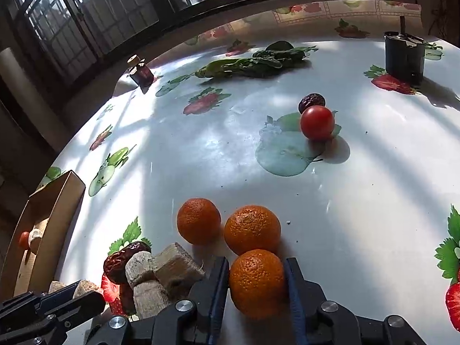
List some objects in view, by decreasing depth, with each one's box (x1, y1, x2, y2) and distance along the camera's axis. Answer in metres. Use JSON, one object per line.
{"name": "small dark bottle", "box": [127, 55, 154, 88], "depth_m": 0.481}
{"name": "dried red date", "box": [298, 93, 326, 114], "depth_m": 0.195}
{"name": "black cylindrical container", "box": [385, 31, 425, 86], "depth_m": 0.180}
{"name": "red tomato", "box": [300, 105, 334, 140], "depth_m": 0.167}
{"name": "dried red date", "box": [103, 241, 151, 284], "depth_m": 0.139}
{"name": "beige dried chunk", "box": [73, 280, 103, 299], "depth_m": 0.132}
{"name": "beige dried chunk", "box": [125, 251, 155, 288], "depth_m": 0.128}
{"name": "beige dried chunk", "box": [153, 243, 205, 301], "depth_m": 0.120}
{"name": "beige dried chunk", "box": [133, 279, 170, 319], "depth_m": 0.116}

